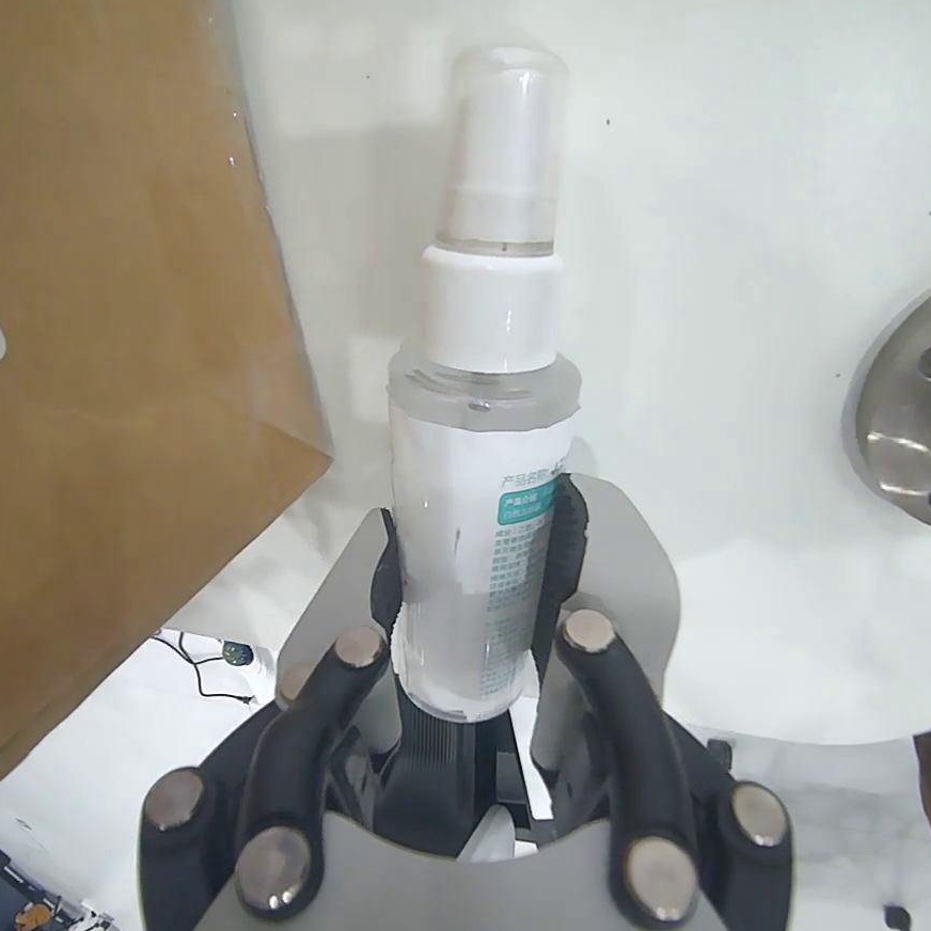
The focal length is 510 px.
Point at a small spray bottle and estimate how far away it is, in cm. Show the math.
Location: (480, 398)
Endpoints: (389, 384), (580, 384)
Apparent span = 580 - 389 = 191 px
True span ~ 3.7 cm
Distance = focal length * true span / apparent span = 510 * 3.7 / 191 = 9.9 cm
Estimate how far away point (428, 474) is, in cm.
10.0
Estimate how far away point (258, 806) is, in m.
0.062
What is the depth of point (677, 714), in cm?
17.0
